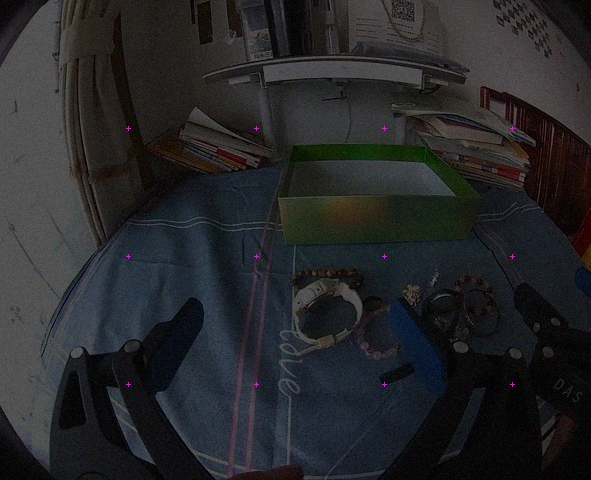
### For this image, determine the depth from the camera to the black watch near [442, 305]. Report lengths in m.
0.180

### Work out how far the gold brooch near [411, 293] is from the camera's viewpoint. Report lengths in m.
0.204

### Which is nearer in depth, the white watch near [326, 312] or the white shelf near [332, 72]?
white watch

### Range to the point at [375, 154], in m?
0.398

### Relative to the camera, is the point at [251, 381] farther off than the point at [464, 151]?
No

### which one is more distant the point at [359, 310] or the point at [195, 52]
point at [195, 52]

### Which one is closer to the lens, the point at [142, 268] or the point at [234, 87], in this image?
point at [142, 268]

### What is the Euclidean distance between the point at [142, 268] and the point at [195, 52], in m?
0.575

